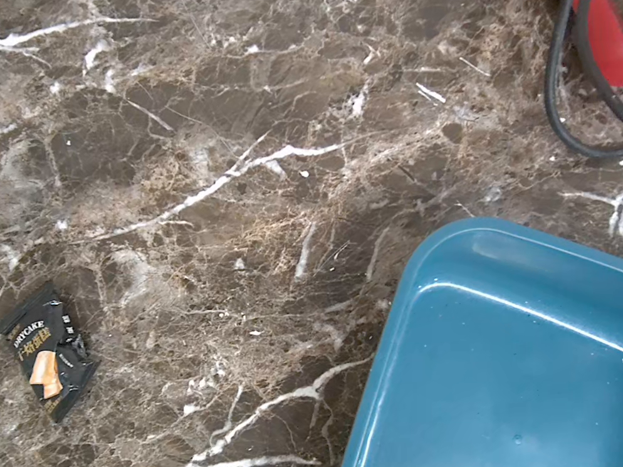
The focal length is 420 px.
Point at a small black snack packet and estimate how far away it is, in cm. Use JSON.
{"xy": [39, 331], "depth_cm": 28.6}
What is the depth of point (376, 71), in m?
0.34
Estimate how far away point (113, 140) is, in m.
0.33
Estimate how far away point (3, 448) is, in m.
0.30
